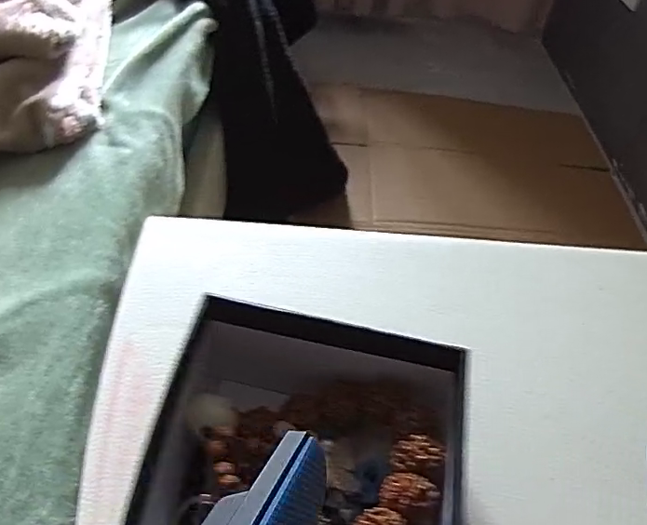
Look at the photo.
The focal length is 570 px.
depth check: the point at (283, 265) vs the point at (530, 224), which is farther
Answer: the point at (530, 224)
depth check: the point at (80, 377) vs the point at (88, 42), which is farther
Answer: the point at (88, 42)
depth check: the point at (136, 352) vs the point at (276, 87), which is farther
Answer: the point at (276, 87)
